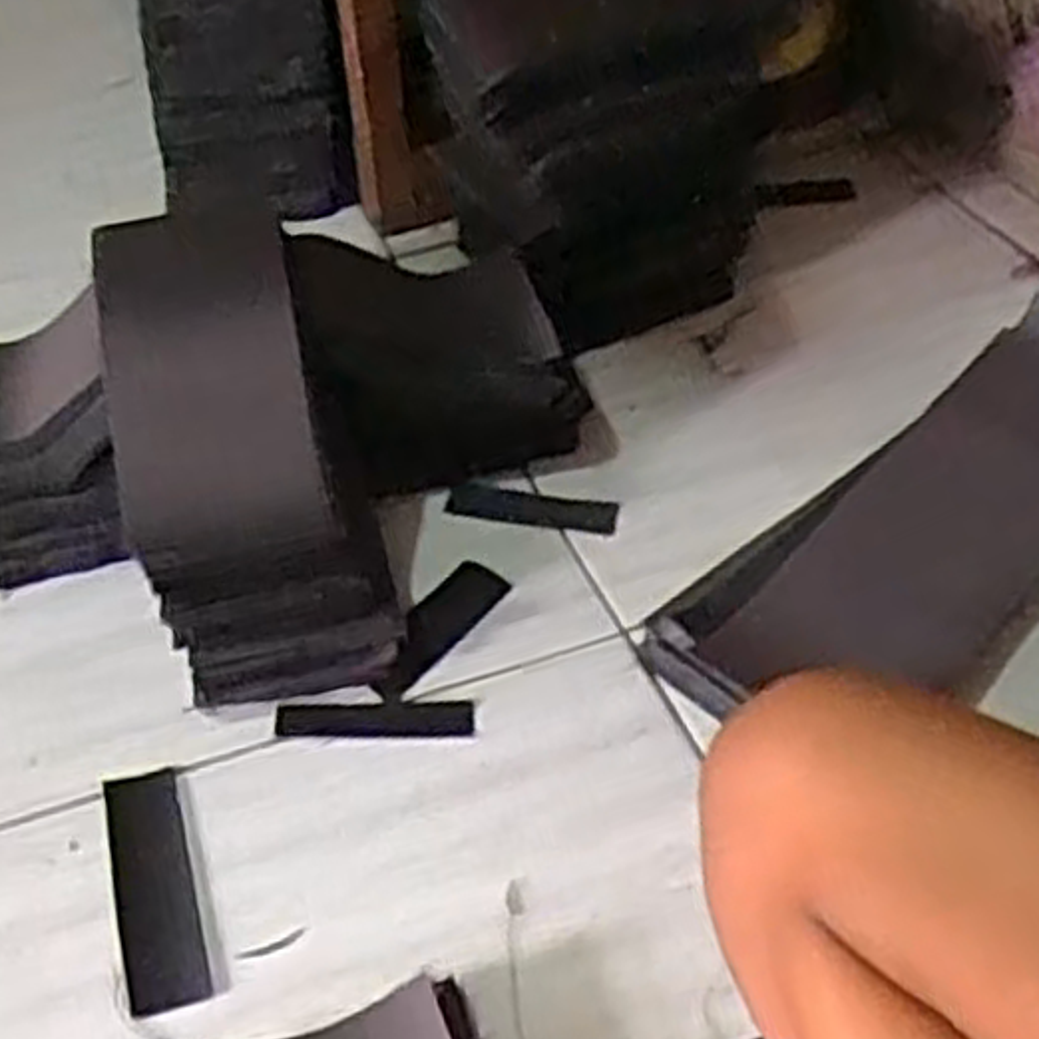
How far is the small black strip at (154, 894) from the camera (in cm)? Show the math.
Opposite edges: (145, 773), (178, 1009)
Physical size ≈ 10.9 cm
Size in the image = √((178 - 145)² + (1009 - 773)²) = 238 px
Focal length ≈ 1350 px
Depth = focal length · physical size / size in the image = 1350 · 10.9 / 238 = 61.8 cm
